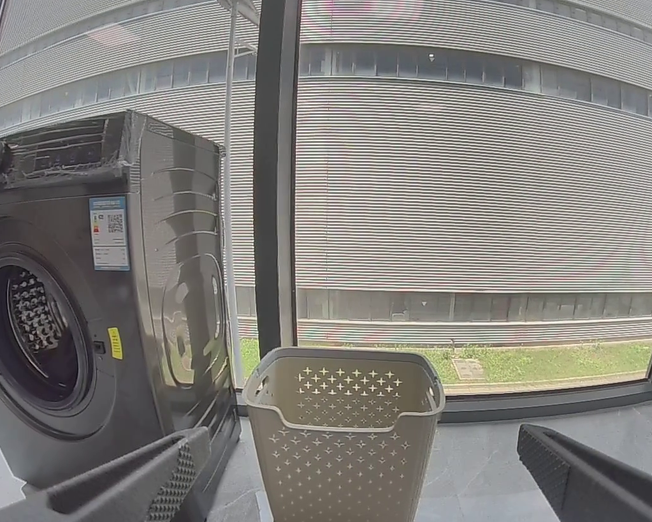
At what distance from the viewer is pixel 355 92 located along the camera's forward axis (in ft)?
2.923

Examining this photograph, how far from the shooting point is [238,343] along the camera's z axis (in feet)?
3.453

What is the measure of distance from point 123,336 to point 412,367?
0.599 meters

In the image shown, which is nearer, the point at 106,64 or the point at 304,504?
the point at 304,504

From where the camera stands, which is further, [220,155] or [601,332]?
[601,332]

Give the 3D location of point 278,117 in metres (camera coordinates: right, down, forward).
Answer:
(-0.125, -0.360, 0.803)

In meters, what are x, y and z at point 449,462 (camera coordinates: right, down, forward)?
(0.334, 0.566, 0.800)

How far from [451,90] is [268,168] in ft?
1.880

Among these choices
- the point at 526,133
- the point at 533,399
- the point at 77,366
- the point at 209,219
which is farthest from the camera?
the point at 533,399

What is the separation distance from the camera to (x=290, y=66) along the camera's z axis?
0.815m

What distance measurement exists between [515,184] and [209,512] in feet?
3.972

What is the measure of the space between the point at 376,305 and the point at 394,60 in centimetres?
73.9

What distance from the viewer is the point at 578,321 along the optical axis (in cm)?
94.6

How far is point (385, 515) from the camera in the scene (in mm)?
578

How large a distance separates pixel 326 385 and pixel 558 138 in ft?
3.282

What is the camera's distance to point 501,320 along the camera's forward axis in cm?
97.6

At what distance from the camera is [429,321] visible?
3.280 feet

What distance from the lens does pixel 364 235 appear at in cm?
96.1

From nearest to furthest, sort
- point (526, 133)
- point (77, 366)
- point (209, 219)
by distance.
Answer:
point (77, 366) < point (209, 219) < point (526, 133)

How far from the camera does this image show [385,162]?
0.915 meters

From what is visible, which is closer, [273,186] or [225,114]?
[273,186]

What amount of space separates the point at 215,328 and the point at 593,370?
128.7 cm

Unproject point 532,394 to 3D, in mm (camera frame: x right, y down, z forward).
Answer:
(724, 479, 993)
